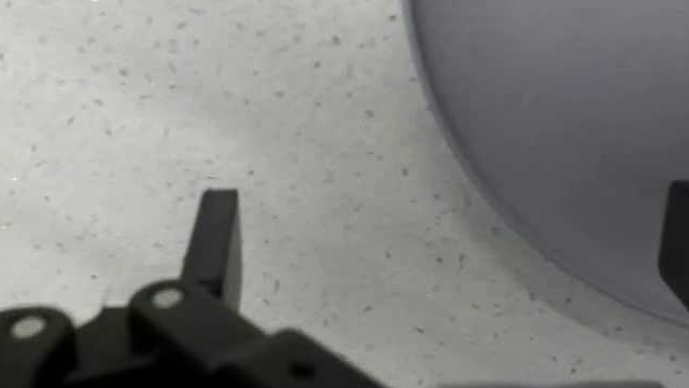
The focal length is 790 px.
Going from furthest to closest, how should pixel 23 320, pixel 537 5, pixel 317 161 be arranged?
1. pixel 317 161
2. pixel 537 5
3. pixel 23 320

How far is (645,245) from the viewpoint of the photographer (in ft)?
0.895

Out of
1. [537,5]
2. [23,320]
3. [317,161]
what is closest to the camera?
[23,320]

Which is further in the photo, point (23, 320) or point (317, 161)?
point (317, 161)

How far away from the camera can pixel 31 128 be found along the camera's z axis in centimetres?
28.4

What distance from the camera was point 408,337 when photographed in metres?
0.305

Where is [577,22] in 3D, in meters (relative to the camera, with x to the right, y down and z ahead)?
(0.072, -0.054, 0.246)

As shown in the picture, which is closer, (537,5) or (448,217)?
(537,5)

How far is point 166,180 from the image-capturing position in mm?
287

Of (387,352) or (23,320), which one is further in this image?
(387,352)

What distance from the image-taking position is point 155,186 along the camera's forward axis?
0.289m

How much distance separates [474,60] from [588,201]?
0.062 meters

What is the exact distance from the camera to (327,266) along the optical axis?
0.296 meters

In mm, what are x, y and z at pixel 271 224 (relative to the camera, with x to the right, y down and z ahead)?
(-27, 11, 290)

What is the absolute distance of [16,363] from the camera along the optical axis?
0.100 metres

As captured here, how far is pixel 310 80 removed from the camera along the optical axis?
0.870 feet

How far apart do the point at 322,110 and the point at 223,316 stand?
0.163 metres

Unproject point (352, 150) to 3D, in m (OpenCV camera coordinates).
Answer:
(0.003, -0.015, 0.275)

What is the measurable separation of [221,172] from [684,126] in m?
0.156

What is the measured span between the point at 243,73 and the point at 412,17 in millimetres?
62

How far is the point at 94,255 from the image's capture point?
304 mm

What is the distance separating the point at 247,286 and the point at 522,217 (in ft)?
0.348
